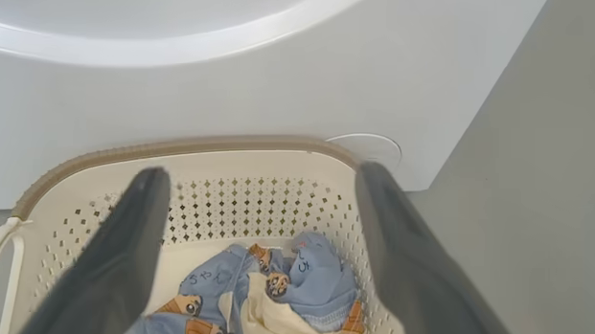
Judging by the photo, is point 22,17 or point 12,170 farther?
point 12,170

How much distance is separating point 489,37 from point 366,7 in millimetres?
103

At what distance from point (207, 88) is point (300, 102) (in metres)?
0.075

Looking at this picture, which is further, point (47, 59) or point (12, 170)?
point (12, 170)

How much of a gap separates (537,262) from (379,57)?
0.291 meters

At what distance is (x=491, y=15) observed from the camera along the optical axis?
1.031ft

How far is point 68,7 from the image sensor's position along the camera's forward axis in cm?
28.0

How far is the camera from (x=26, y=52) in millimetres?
288

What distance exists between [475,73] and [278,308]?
0.768ft

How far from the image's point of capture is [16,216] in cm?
32.3

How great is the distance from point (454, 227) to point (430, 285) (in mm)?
455

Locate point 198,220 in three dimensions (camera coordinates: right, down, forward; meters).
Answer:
(-0.093, 0.051, 0.451)

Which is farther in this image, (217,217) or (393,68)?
(217,217)

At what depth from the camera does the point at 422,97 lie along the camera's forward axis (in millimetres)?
382

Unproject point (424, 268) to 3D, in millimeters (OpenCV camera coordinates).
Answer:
(19, 15, 73)

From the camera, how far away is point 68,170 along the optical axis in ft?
1.142

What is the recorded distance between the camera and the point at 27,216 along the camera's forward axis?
328 mm

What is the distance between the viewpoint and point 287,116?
38.0 cm

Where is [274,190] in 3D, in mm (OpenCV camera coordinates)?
(-21, 22, 437)

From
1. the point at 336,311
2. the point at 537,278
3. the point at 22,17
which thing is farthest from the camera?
the point at 537,278

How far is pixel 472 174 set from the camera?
540 mm

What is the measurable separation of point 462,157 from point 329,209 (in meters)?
0.198

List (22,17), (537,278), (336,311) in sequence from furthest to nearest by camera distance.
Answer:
(537,278) > (336,311) > (22,17)
